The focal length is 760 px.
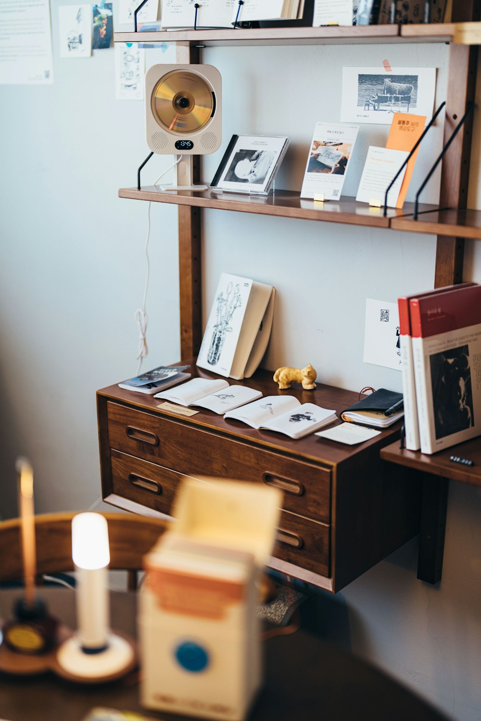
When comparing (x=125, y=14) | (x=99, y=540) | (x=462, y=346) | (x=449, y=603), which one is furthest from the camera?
(x=125, y=14)

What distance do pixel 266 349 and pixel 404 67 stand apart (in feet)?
2.58

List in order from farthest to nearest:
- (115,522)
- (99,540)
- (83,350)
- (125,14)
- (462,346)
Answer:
(83,350) → (125,14) → (462,346) → (115,522) → (99,540)

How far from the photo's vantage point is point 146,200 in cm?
195

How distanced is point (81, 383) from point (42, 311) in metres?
0.31

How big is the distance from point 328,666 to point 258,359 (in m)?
1.11

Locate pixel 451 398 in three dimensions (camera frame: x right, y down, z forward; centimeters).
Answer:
(42, 8, 152)

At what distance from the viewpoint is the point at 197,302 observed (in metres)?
2.17

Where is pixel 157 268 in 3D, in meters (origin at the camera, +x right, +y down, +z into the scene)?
(-0.25, -0.28, 2.28)

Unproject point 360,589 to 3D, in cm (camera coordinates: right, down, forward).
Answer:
(32, 60, 198)

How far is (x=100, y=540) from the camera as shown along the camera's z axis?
0.86 metres

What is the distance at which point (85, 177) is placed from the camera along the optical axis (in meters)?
2.40

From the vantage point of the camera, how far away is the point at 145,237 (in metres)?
2.28

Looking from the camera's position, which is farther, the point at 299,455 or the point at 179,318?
the point at 179,318

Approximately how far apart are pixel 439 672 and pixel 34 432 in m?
1.69

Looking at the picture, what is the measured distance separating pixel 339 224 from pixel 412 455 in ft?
2.05

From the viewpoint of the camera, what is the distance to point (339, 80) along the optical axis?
68.7 inches

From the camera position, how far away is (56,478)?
9.23 feet

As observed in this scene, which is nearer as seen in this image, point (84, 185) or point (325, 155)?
point (325, 155)

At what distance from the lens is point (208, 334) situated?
2053 mm

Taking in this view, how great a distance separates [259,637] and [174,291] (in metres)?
1.52

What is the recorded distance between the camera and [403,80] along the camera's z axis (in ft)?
5.39

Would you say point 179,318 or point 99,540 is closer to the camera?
point 99,540
